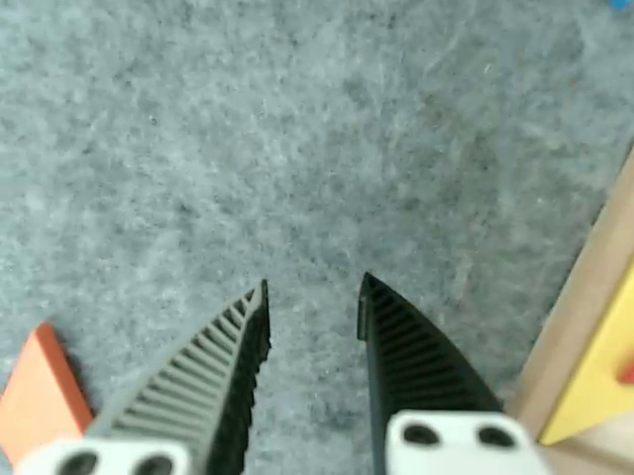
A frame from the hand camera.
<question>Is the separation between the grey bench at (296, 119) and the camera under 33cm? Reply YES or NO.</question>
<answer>YES.</answer>
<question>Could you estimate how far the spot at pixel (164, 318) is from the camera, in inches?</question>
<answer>~5.7in.</answer>
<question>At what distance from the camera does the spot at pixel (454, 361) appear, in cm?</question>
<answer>~9.4cm.</answer>
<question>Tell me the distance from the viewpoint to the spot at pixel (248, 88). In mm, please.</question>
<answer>~134mm.</answer>
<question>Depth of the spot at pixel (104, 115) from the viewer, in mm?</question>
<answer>~133mm.</answer>
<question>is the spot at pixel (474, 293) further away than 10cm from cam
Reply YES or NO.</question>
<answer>YES.</answer>
